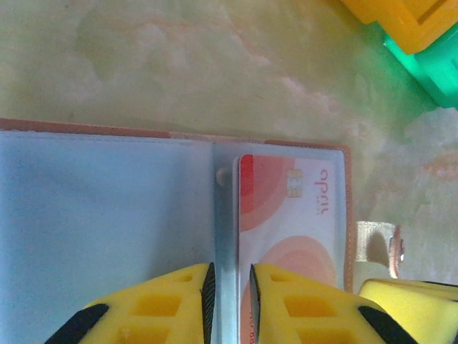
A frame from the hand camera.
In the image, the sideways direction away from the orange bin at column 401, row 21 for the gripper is left.
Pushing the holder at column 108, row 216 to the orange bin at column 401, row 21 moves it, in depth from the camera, farther
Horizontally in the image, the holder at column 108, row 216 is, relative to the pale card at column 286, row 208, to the left.
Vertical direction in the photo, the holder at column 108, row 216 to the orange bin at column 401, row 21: up.
